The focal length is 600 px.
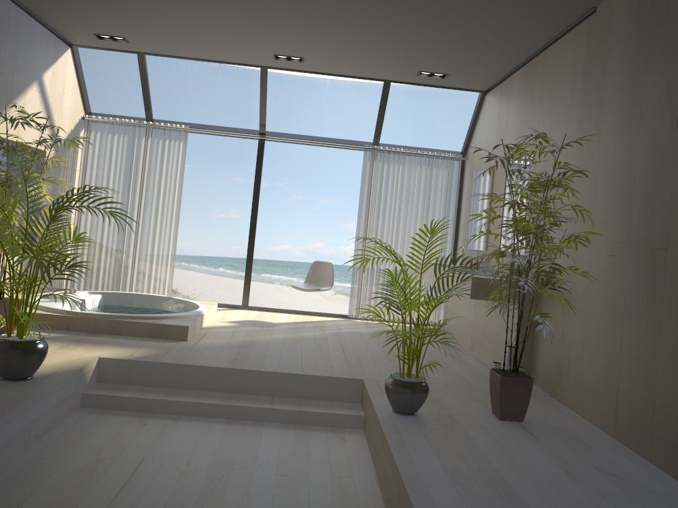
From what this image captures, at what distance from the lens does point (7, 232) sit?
4.37 meters

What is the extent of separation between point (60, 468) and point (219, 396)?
1258 millimetres

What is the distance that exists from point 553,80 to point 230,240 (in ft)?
44.0

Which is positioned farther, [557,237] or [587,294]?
[557,237]

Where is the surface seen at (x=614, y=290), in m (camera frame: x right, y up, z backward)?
(1.64, -0.22, -3.57)

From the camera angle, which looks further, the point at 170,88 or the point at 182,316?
the point at 170,88

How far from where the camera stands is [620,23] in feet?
12.2

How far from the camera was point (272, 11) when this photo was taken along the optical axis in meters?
4.77

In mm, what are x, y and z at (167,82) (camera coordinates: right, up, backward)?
(-4724, 4730, -16291)

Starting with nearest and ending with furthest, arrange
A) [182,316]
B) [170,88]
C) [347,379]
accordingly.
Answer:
[347,379] → [182,316] → [170,88]

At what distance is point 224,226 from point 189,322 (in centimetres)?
1219

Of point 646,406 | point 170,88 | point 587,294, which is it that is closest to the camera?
point 646,406

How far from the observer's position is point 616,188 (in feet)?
11.9

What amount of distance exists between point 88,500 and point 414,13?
3.84 m

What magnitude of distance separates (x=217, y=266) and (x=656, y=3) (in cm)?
1489

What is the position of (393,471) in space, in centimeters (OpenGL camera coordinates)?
(25, -99, -280)

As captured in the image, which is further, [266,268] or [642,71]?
[266,268]

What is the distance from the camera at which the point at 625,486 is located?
275 cm

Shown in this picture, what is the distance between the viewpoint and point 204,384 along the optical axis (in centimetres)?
421

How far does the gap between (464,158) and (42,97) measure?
464 centimetres

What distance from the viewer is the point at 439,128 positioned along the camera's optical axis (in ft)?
56.0

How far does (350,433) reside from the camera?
3920mm

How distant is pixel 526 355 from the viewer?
4.74 m
